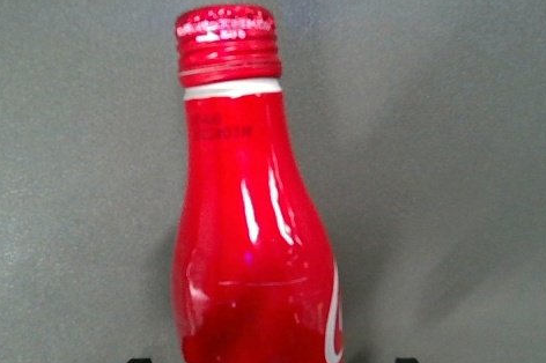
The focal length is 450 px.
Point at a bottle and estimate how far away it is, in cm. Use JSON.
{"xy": [257, 299], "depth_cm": 11.3}
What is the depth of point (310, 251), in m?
0.12
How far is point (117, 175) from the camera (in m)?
0.15
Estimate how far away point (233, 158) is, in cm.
11.2
